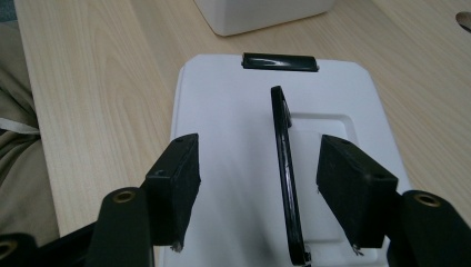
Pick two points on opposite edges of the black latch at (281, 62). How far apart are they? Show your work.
True span ≈ 6.7 cm
Edges: (242, 60), (316, 64)
Apparent span = sqrt((316 - 242)^2 + (64 - 60)^2) = 74 px
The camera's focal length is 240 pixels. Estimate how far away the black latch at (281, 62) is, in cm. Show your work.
Distance from the camera = focal length * true span / apparent span = 240 * 6.7 / 74 = 21.7 cm
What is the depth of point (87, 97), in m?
0.217
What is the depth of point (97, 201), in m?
0.180
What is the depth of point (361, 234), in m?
0.074
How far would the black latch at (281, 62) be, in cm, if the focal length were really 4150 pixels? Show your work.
Distance from the camera = focal length * true span / apparent span = 4150 * 6.7 / 74 = 375.7 cm
